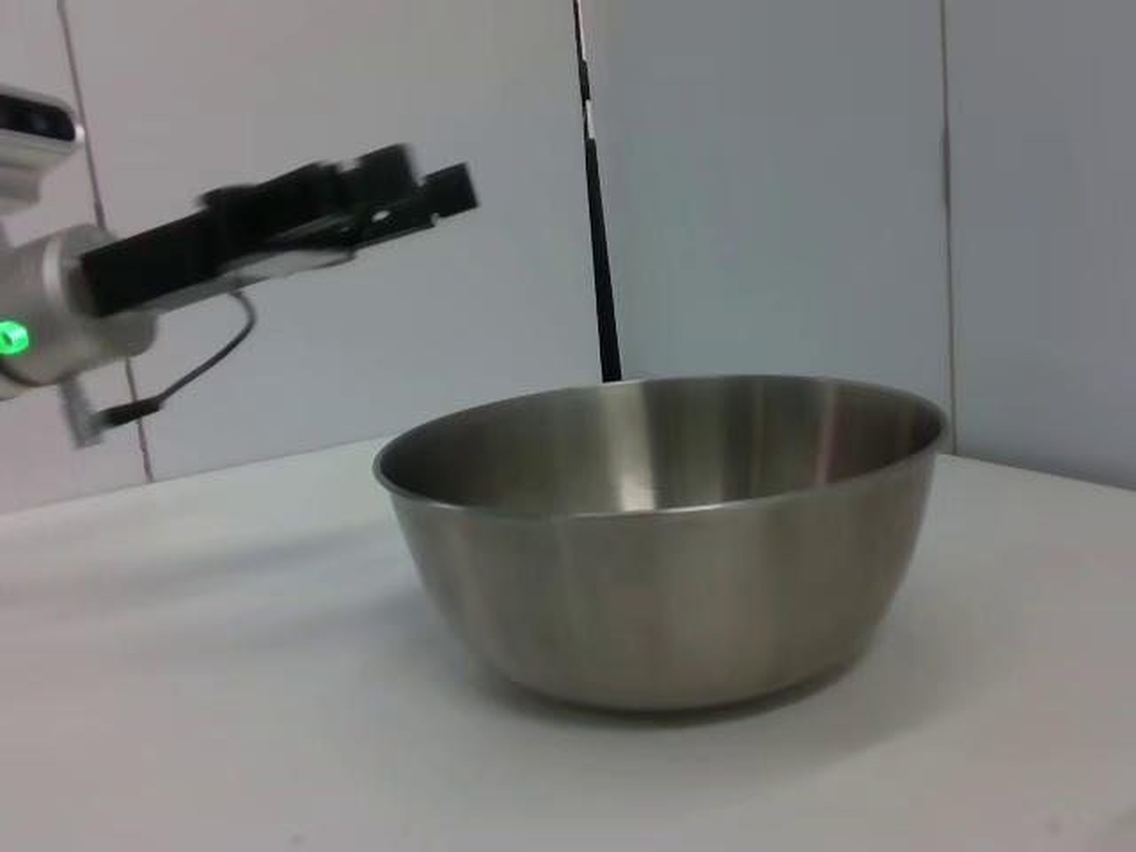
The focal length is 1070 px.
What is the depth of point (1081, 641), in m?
0.418
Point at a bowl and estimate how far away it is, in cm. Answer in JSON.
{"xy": [661, 551], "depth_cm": 33.3}
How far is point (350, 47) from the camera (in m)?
0.836
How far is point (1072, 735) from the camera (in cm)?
35.3
